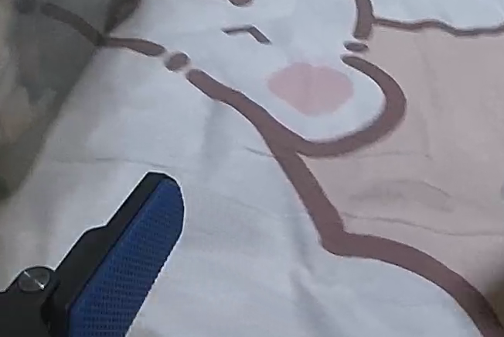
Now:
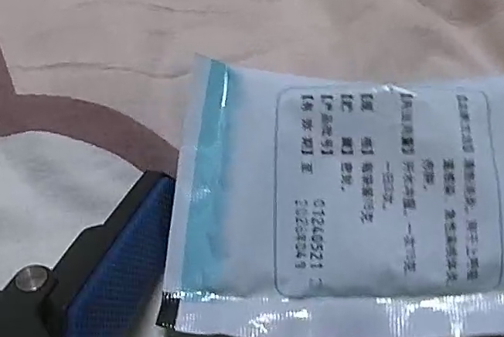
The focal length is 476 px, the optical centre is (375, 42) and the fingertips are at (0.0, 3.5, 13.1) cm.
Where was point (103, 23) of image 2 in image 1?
[404, 195]
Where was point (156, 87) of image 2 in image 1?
[446, 242]
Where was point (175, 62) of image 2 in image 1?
[456, 228]
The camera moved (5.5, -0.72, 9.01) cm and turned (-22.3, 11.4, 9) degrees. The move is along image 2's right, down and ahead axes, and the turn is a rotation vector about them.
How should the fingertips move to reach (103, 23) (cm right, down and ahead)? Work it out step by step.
In image 1: (404, 195)
Lens distortion: too large to triangulate
Depth by eye ≈ 12.1 cm
Right of the camera ≈ -7.8 cm
Down from the camera ≈ -0.5 cm
Offset = (right, down, depth) - fingertips = (-7.8, -0.5, 12.1) - (0.0, 3.5, 13.1) = (-7.8, -4.0, -1.0) cm
Would closing now pinch that exact spot? no
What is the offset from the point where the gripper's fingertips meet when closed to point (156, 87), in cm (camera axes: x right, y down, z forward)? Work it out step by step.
In image 1: (446, 242)
Lens distortion: too large to triangulate
Depth by eye ≈ 11.3 cm
Right of the camera ≈ -5.6 cm
Down from the camera ≈ 1.2 cm
Offset = (right, down, depth) - fingertips = (-5.6, 1.2, 11.3) - (0.0, 3.5, 13.1) = (-5.6, -2.3, -1.8) cm
Would closing now pinch that exact spot? no
